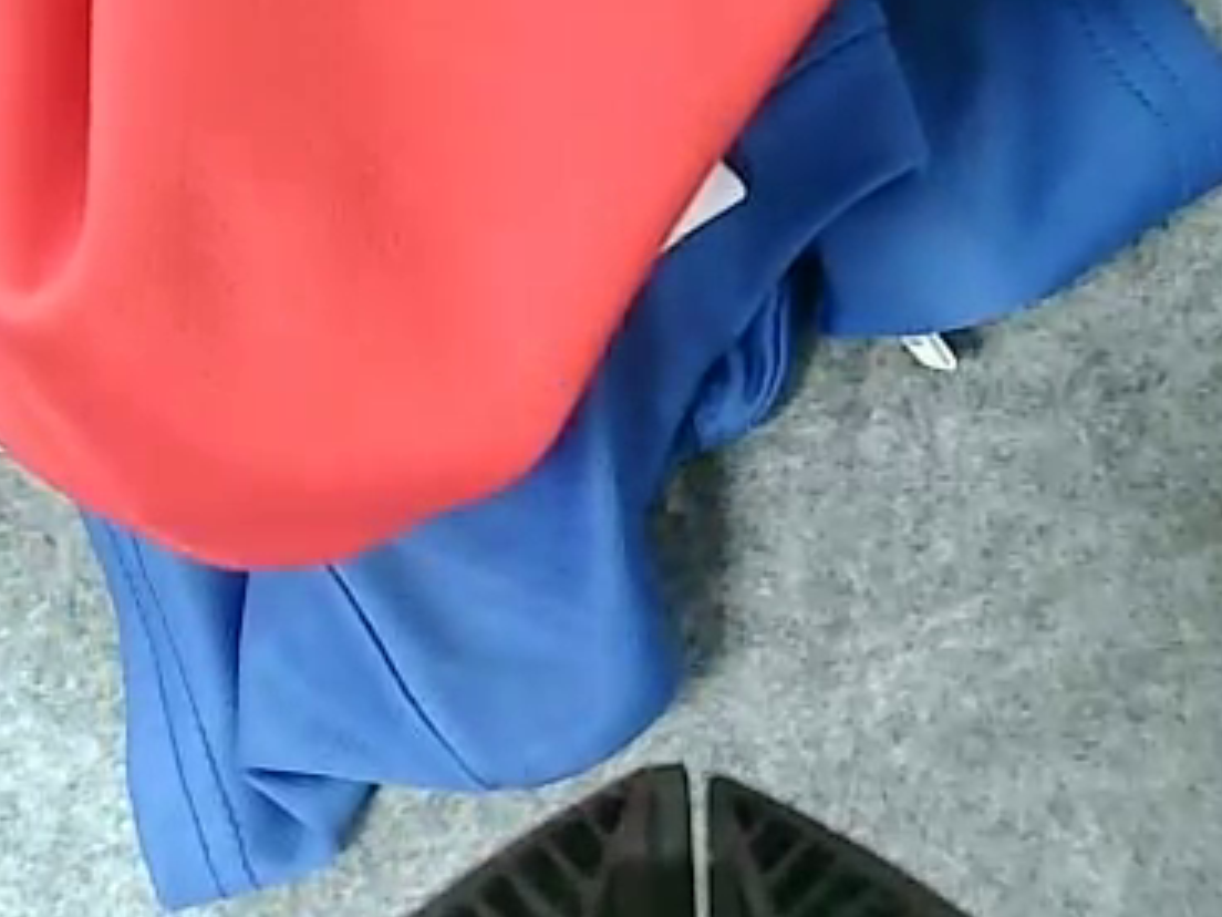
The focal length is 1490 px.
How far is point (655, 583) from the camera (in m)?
0.232
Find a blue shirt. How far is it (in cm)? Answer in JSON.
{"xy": [519, 586], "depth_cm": 22.7}
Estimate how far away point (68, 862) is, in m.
0.273
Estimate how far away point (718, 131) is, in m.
0.140
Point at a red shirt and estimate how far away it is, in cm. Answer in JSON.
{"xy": [283, 91], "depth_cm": 13.0}
